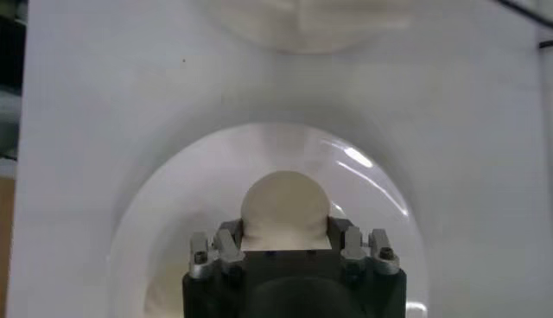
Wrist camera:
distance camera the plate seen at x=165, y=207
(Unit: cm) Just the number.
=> 27.9
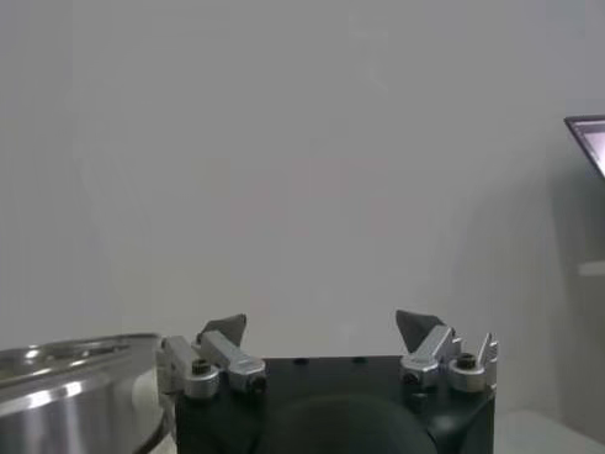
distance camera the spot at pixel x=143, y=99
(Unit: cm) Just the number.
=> 67.5
